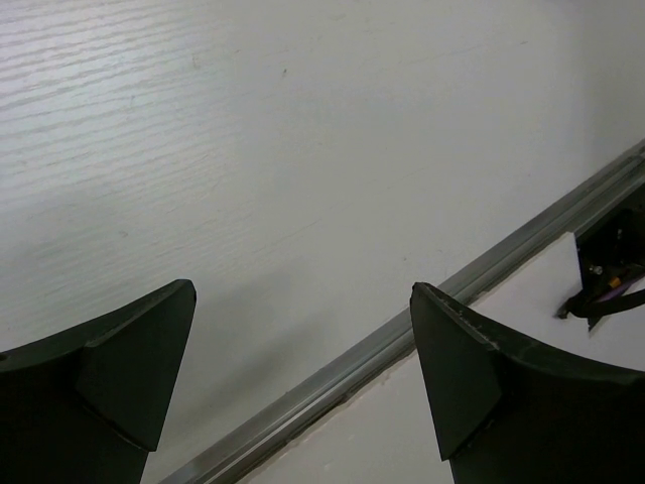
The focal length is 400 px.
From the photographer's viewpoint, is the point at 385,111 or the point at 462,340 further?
the point at 385,111

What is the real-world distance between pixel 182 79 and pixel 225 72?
2.4cm

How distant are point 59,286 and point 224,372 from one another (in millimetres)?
98

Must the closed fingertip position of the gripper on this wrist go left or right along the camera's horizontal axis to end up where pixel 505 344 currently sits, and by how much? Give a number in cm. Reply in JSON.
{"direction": "right", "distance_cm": 4.7}

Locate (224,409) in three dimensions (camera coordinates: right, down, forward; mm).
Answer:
(-53, 97, 232)

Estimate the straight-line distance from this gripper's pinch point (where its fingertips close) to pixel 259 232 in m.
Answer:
0.093

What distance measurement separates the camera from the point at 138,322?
0.343 ft

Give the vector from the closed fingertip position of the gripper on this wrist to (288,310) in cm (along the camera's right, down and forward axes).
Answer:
(-1.1, 2.4, 10.0)

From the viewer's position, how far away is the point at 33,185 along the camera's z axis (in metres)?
0.177

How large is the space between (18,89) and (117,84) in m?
0.040

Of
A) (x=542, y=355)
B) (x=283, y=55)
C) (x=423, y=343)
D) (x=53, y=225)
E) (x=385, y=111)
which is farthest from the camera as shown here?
(x=385, y=111)

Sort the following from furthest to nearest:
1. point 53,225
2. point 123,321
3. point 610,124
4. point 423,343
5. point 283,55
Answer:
point 610,124
point 283,55
point 53,225
point 423,343
point 123,321

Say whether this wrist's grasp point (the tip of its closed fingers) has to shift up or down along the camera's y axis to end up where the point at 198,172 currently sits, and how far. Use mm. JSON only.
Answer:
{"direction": "up", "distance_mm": 56}

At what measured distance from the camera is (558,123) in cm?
38.5

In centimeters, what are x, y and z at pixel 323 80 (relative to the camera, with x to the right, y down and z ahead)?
(0.5, -10.4, 24.7)

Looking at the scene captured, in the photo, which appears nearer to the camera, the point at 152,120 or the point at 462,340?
the point at 462,340

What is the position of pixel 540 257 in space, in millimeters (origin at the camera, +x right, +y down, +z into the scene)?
(217, 11, 377)

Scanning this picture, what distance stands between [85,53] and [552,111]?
1.283 feet

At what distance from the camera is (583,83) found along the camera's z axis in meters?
0.400

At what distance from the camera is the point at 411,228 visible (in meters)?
0.297

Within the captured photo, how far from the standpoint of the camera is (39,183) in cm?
17.8

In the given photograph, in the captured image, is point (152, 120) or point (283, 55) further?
point (283, 55)

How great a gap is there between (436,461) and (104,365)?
0.320 m

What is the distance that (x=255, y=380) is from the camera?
0.793 feet

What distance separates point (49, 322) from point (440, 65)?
30.2 centimetres

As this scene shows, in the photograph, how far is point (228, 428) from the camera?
23.5 centimetres

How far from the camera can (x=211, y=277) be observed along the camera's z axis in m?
0.222
